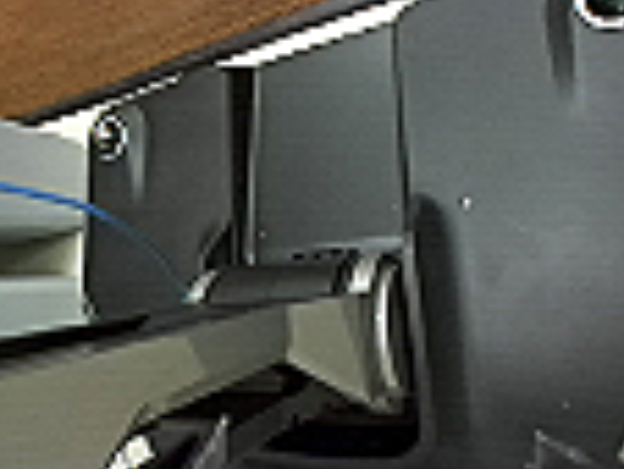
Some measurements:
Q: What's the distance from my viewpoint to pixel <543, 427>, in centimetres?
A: about 36.9 centimetres
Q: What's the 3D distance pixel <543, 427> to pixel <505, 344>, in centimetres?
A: about 6.4 centimetres
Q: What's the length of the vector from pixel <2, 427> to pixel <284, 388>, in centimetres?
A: about 18.4 centimetres
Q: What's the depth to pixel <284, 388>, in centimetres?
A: about 31.1 centimetres
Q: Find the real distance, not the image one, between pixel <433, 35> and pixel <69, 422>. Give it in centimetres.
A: about 42.0 centimetres
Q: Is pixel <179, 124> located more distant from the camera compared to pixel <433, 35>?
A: yes
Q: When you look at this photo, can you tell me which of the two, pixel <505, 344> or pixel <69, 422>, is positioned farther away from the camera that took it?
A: pixel <505, 344>
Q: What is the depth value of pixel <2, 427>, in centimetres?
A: about 14.7 centimetres
